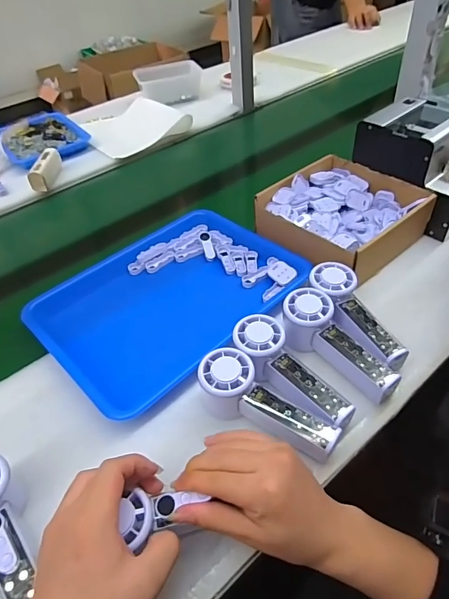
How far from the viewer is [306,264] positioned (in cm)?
57.1

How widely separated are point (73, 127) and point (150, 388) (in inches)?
30.12

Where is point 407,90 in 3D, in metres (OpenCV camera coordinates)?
(0.318, -0.361, 0.714)

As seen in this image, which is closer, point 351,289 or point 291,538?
point 291,538

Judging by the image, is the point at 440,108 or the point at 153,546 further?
the point at 440,108

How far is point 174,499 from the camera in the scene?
329mm

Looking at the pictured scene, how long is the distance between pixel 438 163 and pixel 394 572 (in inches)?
21.59

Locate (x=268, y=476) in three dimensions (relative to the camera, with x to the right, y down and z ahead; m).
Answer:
(0.034, 0.137, 0.304)

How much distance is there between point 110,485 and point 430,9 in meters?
0.79

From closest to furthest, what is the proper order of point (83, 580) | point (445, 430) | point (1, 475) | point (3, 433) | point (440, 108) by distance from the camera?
point (83, 580) < point (1, 475) < point (3, 433) < point (445, 430) < point (440, 108)

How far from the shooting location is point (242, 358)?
424 millimetres

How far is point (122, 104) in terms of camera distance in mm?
1107

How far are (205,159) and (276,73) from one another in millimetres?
450

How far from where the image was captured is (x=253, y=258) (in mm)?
615

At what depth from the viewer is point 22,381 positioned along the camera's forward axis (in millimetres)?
500

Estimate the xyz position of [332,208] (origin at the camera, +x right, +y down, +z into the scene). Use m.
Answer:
(0.166, -0.137, 0.627)

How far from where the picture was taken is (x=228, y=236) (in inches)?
26.17

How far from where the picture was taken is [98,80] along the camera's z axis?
246.2 cm

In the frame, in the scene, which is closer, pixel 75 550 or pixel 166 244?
pixel 75 550

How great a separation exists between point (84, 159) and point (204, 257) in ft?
1.45

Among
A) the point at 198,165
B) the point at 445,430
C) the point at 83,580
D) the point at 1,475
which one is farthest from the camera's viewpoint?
the point at 198,165

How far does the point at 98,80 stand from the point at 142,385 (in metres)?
2.51

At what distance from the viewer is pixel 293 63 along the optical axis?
130.5 centimetres
